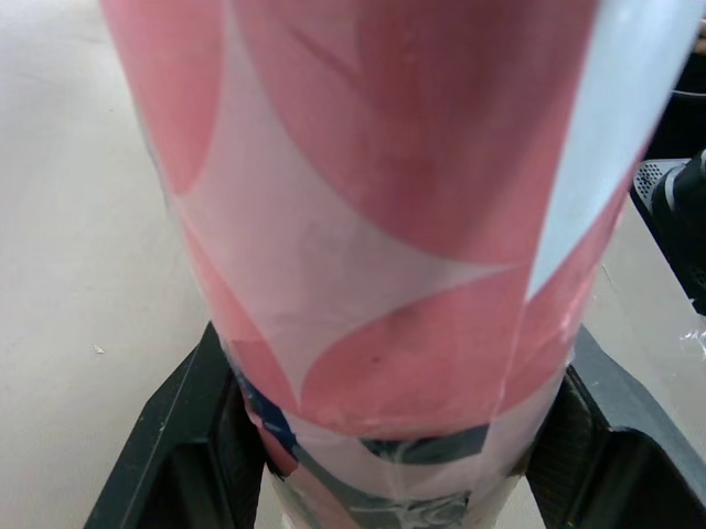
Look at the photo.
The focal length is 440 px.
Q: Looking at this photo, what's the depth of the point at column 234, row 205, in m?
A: Estimated at 0.053 meters.
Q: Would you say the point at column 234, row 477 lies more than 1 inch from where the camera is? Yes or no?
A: yes
